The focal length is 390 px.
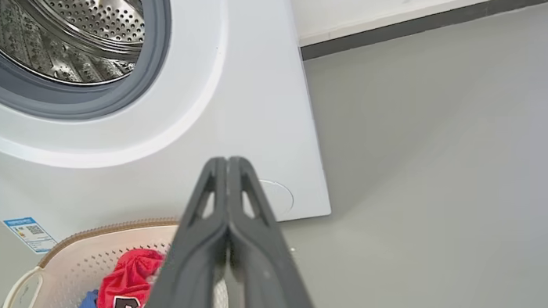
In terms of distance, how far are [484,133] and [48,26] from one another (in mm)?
926

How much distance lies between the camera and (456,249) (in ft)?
2.063

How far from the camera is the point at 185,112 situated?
21.21 inches

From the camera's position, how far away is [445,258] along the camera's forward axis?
24.54 inches

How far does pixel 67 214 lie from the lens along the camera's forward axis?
662 millimetres

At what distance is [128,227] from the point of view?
0.596 m

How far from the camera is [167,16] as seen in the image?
45.5 centimetres

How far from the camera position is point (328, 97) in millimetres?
992

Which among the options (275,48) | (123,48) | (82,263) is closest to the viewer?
(275,48)

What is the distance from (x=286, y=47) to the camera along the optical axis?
466 millimetres

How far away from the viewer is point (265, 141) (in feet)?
1.854

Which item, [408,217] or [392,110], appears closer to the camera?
[408,217]

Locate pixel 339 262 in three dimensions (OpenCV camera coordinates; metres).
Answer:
(0.103, 0.176, 0.652)

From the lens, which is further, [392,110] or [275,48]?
[392,110]

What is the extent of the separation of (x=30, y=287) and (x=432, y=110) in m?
0.921

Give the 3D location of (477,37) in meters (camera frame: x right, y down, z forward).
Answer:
(0.504, -0.295, 1.031)

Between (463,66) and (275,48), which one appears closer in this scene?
(275,48)

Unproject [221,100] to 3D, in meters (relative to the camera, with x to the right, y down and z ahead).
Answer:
(-0.071, -0.072, 0.512)

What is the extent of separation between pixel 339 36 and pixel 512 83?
1.381 feet

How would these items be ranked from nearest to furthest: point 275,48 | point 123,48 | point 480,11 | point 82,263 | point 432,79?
point 275,48, point 82,263, point 123,48, point 432,79, point 480,11

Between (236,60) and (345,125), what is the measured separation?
1.562 ft

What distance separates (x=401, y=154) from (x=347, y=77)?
32.0 cm

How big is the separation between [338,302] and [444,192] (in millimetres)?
274
